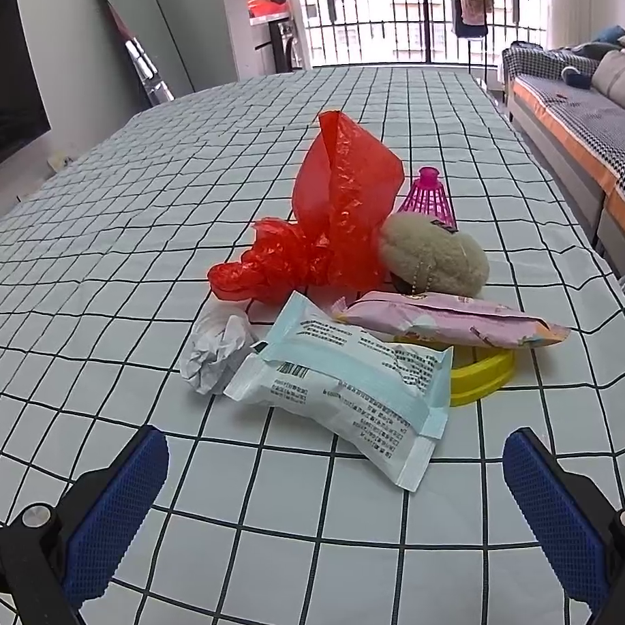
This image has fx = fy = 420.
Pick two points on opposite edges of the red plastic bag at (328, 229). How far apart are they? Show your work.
True size ≈ 12.9 cm
Endpoints: (275, 304), (386, 149)
Size in the image = sqrt((386 - 275)^2 + (304 - 149)^2) = 191 px
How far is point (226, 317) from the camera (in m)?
0.286
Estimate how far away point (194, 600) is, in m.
0.151
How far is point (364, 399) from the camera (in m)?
0.194
